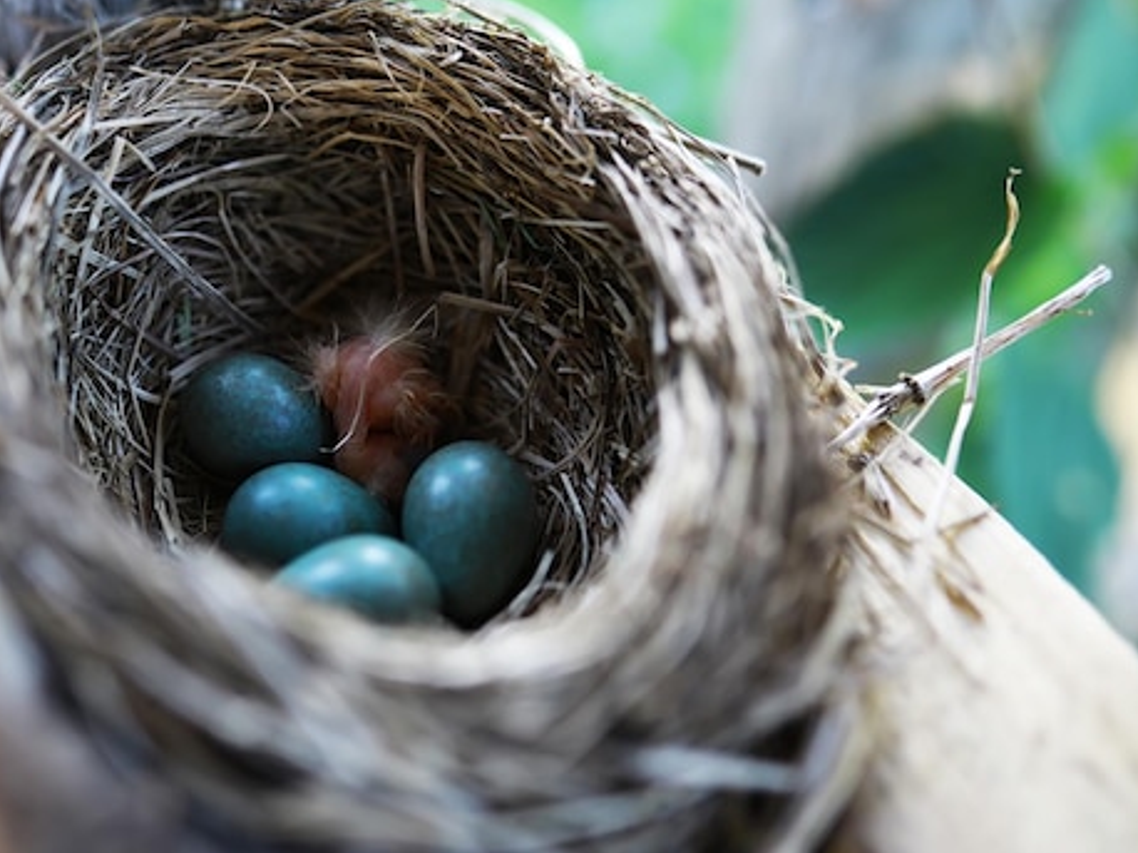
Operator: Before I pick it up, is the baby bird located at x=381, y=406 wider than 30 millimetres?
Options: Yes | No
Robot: No
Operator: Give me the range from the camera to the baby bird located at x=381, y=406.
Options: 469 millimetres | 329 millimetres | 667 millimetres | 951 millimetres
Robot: 329 millimetres
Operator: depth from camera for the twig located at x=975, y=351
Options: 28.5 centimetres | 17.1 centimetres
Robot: 28.5 centimetres
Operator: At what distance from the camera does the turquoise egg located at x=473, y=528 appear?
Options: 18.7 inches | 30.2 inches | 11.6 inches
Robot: 11.6 inches
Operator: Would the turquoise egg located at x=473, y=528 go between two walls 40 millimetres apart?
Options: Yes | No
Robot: Yes
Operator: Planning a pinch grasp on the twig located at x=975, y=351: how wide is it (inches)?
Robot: 0.1 inches
